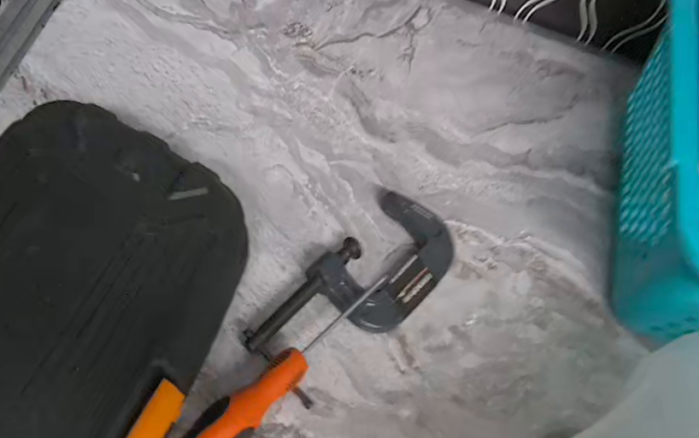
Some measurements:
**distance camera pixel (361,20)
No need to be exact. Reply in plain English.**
Pixel (361,20) lies at roughly 50 cm from the camera.

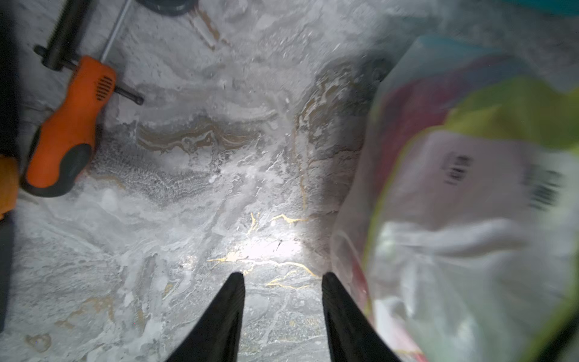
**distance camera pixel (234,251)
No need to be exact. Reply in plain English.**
Pixel (234,251) lies at roughly 17 cm from the camera.

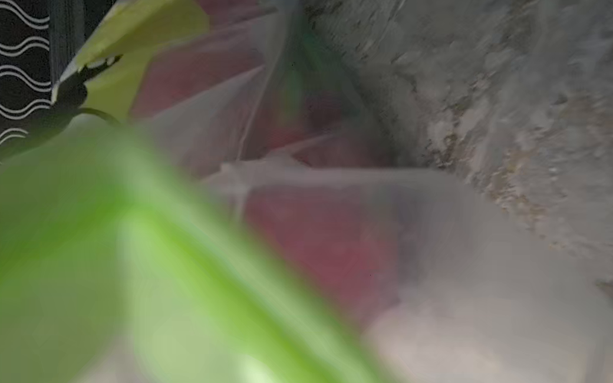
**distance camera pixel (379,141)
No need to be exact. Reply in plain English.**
Pixel (379,141) lies at roughly 22 cm from the camera.

